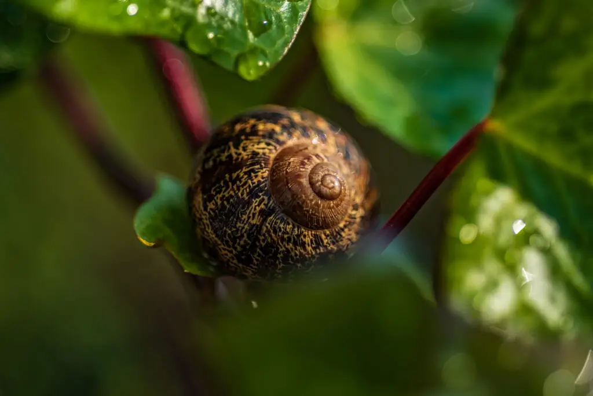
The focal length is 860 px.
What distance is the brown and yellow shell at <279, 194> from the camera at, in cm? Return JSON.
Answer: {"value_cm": 12.5}
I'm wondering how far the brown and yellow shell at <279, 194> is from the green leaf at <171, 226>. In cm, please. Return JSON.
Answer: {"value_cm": 1.8}
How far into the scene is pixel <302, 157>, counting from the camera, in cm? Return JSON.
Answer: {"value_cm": 12.7}
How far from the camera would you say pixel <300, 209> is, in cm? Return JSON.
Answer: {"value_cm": 12.4}
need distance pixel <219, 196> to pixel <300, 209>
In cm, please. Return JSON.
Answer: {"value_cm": 1.2}
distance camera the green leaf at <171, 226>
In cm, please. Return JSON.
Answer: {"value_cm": 12.9}
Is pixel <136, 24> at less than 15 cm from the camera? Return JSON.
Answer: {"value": true}
